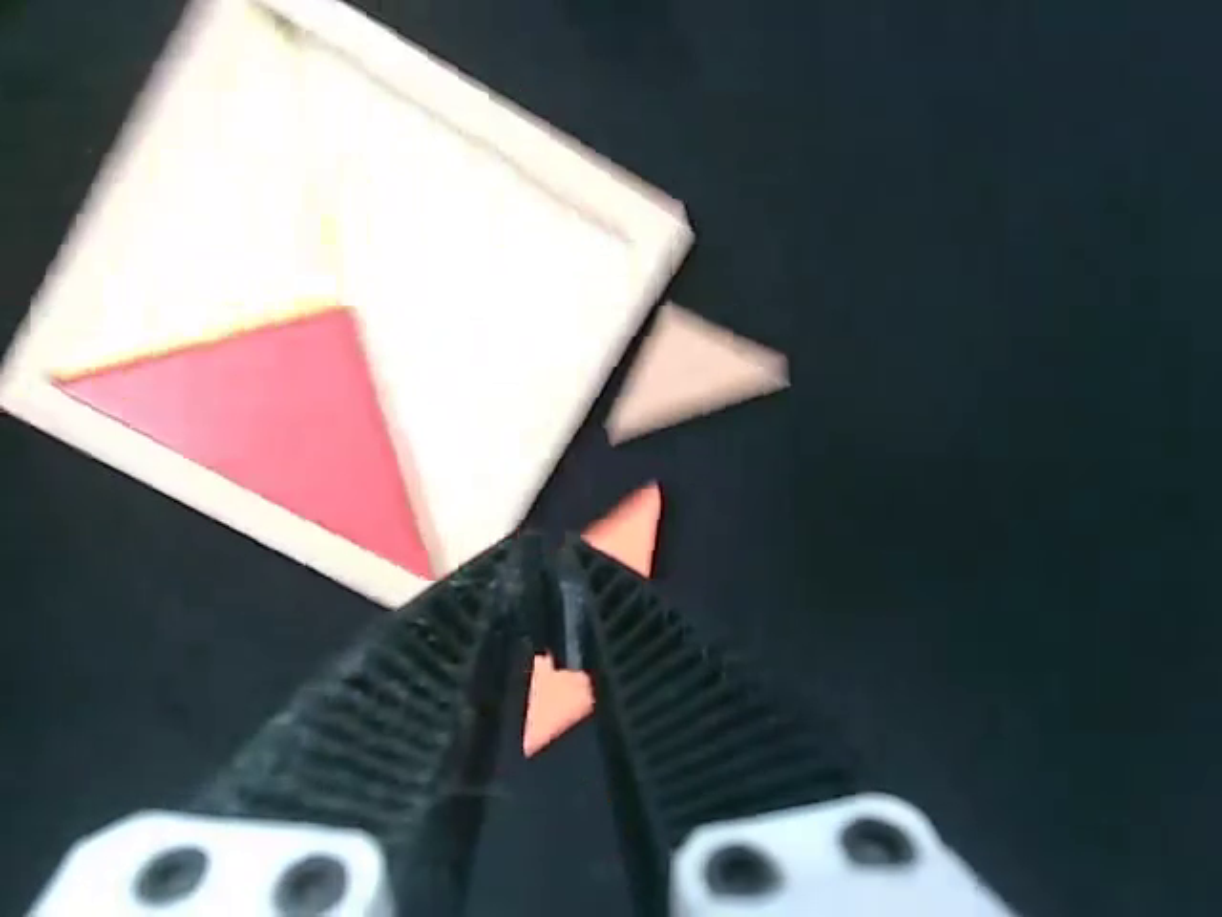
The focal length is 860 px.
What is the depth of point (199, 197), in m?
0.20
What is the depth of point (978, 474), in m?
0.23
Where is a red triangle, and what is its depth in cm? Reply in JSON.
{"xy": [270, 405], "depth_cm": 20.4}
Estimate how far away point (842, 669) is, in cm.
23.2
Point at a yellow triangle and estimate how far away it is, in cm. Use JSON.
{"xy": [694, 371], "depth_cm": 21.8}
